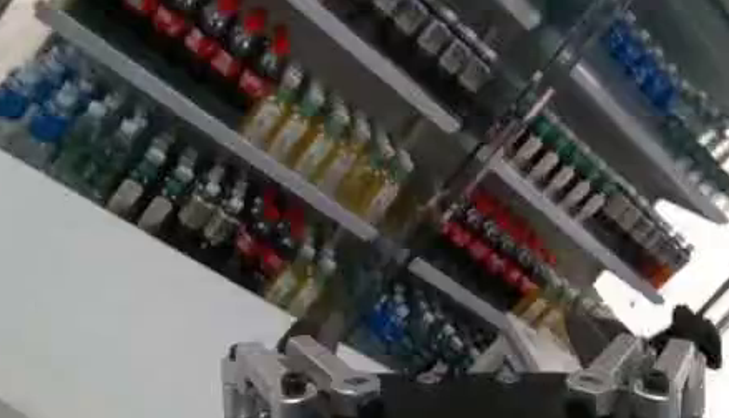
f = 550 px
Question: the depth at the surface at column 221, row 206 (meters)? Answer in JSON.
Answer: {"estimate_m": 1.366}

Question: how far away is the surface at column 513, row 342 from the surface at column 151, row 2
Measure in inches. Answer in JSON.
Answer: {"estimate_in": 45.2}

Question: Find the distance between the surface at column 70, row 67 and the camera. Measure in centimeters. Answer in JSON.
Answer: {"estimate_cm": 138.4}

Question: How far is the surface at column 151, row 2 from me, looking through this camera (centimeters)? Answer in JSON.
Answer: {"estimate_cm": 119.2}

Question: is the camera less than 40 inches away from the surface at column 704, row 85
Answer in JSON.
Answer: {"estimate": false}

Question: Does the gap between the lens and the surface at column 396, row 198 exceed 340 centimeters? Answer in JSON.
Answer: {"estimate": false}

